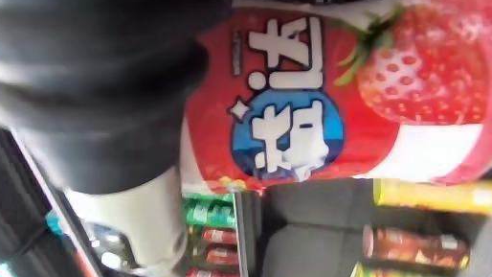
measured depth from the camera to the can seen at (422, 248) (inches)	23
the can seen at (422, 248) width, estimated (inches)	2
